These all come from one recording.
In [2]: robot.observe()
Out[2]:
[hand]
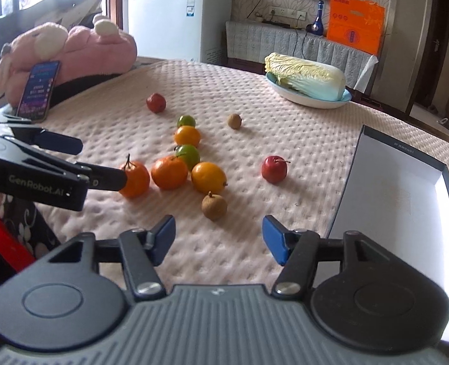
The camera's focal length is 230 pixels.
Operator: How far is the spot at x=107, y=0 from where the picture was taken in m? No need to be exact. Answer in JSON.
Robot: {"result_m": 1.57}
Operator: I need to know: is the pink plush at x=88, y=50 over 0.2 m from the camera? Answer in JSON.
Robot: {"result": true}
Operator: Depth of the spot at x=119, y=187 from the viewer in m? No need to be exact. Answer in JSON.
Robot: {"result_m": 0.19}
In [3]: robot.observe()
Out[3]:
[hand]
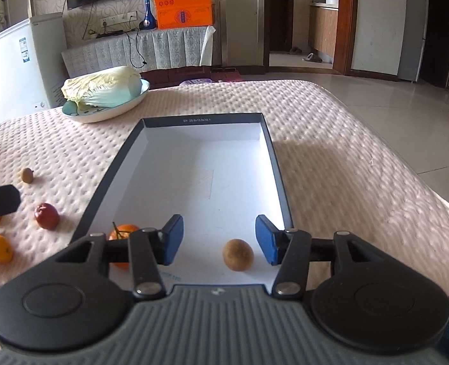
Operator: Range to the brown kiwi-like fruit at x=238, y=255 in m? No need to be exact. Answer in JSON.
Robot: {"result_m": 0.17}
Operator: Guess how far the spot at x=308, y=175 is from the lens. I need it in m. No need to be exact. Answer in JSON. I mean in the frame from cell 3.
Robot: {"result_m": 0.27}
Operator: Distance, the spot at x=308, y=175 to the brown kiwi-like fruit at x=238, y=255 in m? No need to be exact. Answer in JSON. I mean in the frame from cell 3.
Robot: {"result_m": 0.15}
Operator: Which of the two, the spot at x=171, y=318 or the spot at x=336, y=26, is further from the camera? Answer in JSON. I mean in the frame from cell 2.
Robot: {"result": "spot at x=336, y=26"}
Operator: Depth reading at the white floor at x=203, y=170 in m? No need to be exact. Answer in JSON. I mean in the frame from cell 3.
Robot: {"result_m": 0.28}
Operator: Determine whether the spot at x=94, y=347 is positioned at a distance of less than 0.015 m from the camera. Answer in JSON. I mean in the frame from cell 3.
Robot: {"result": false}
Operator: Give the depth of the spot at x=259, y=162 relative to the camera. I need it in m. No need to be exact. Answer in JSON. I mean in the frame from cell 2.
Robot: {"result_m": 0.30}
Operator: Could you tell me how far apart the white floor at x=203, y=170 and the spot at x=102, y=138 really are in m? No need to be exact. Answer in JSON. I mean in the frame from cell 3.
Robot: {"result_m": 0.20}
